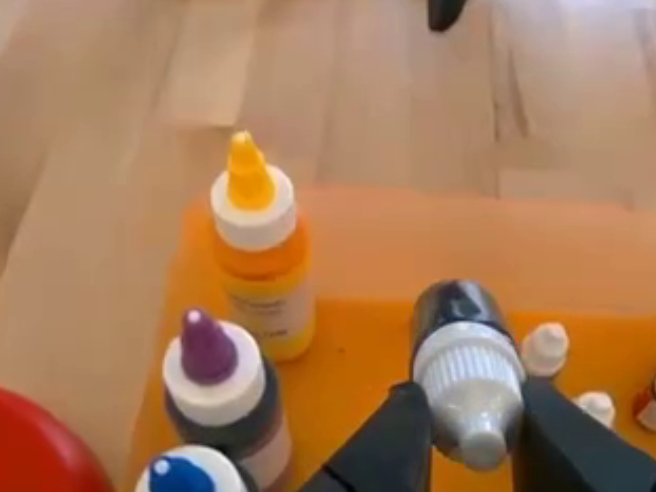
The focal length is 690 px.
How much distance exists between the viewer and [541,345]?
0.831ft

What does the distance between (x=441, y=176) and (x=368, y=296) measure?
8.5 cm

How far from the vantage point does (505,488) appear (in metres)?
0.262

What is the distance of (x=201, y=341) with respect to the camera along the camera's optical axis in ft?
0.586

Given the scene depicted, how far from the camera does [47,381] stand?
11.63 inches

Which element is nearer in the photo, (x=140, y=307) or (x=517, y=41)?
(x=140, y=307)

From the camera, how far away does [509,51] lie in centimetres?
41.6

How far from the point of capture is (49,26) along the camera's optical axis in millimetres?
429

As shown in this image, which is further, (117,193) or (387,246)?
(117,193)

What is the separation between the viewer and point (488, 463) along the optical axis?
0.090m

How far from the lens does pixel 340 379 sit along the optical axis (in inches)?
11.48

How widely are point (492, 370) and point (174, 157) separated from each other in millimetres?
294

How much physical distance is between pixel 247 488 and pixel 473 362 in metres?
0.107

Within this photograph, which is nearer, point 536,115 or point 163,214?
point 163,214

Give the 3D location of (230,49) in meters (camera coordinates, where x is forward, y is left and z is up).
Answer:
(0.416, 0.056, 0.114)

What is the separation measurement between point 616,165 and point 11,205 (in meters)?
0.313

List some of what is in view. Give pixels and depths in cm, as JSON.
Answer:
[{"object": "small dark dropper bottle", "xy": [462, 370], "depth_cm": 10.0}]

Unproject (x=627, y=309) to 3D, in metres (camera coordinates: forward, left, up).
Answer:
(0.306, -0.140, -0.029)
